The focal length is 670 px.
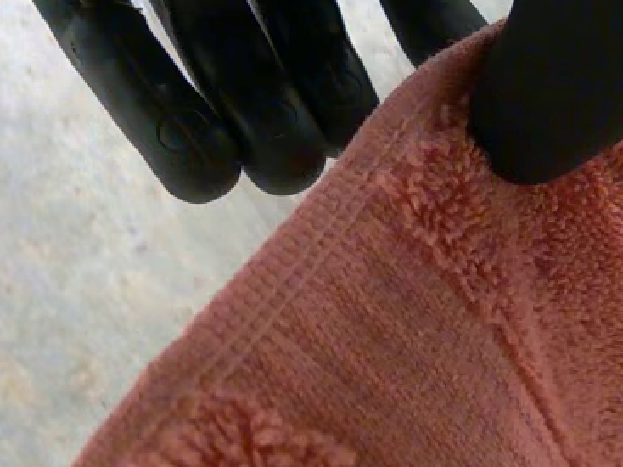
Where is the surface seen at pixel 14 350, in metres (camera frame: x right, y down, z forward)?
(-0.284, 0.112, 0.664)

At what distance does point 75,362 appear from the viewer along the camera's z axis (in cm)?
67.4

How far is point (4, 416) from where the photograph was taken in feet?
2.141

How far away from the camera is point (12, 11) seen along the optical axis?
0.718 m

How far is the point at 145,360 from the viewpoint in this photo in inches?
27.19

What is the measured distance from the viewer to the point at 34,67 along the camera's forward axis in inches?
28.11

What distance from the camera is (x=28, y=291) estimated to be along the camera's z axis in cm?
67.5

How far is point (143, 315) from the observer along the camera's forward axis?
696mm

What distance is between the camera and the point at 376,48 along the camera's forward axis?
0.754 meters

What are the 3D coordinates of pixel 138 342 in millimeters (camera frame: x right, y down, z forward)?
(-173, 109, 691)

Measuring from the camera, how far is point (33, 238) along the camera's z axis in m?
0.686

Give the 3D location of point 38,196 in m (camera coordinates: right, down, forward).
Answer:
(-0.276, -0.039, 0.694)
